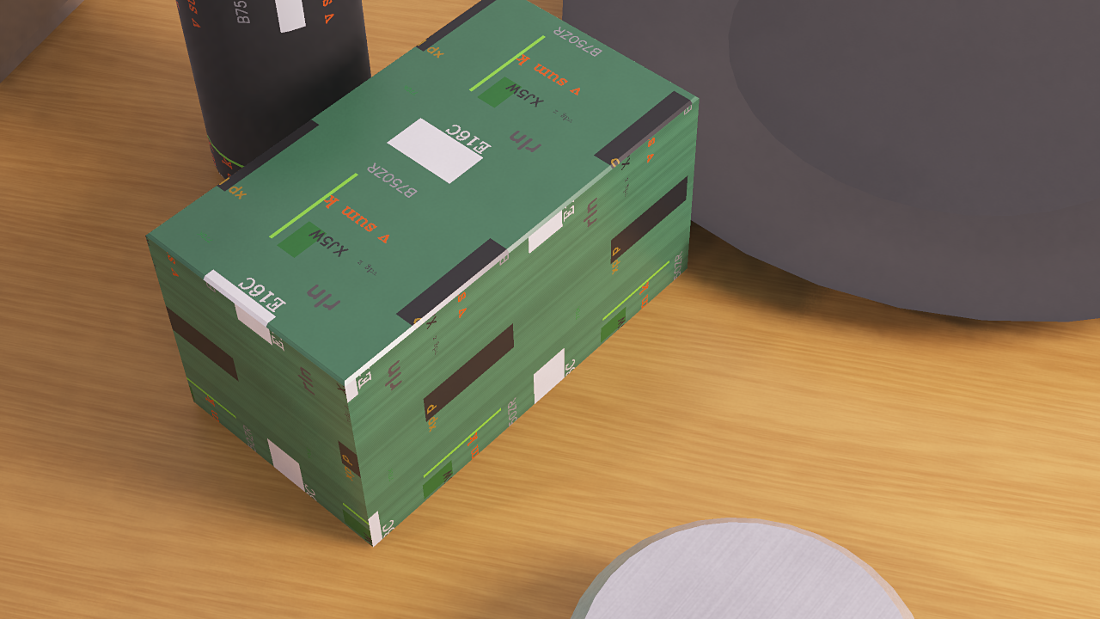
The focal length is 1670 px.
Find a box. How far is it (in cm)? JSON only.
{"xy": [430, 256], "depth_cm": 41.0}
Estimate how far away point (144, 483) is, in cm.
45.2
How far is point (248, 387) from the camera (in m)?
0.43
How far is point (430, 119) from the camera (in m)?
0.44
